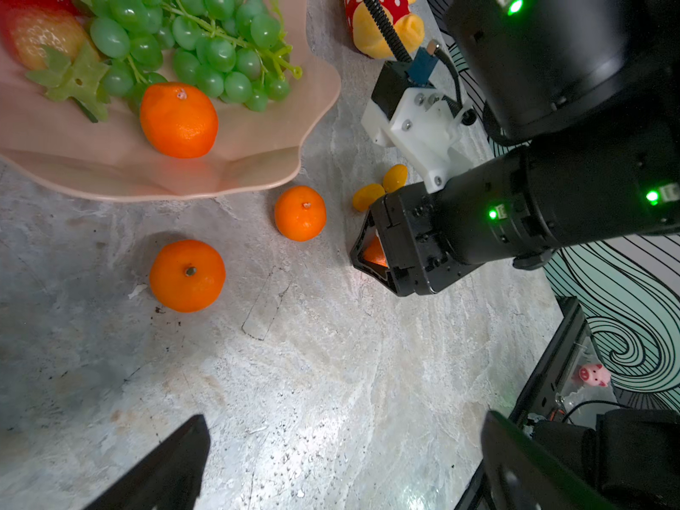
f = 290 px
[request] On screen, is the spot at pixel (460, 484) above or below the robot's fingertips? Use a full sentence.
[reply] In the 2D image, the spot at pixel (460, 484) is below the robot's fingertips.
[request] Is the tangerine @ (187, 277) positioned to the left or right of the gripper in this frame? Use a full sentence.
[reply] Compared with the jaws, the tangerine @ (187, 277) is off to the left.
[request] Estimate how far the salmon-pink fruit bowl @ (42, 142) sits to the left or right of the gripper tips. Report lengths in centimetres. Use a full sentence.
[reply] The lateral move that lines the hand up with the salmon-pink fruit bowl @ (42, 142) is 14.4 centimetres to the left.
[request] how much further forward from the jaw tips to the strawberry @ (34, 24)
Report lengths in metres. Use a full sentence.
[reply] In the pointing direction, the distance still to close between the jaws and the strawberry @ (34, 24) is 0.125 metres.
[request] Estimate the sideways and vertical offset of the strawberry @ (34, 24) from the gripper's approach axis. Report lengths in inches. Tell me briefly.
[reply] Go 6.3 inches to the left and 4.9 inches up.
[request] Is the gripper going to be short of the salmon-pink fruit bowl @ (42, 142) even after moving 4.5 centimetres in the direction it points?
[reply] yes
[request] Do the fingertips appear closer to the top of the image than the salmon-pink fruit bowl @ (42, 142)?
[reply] No.
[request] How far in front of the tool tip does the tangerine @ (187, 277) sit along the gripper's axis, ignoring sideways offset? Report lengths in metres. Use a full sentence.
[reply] The approach depth from the fingertips to the tangerine @ (187, 277) is about 0.086 metres.
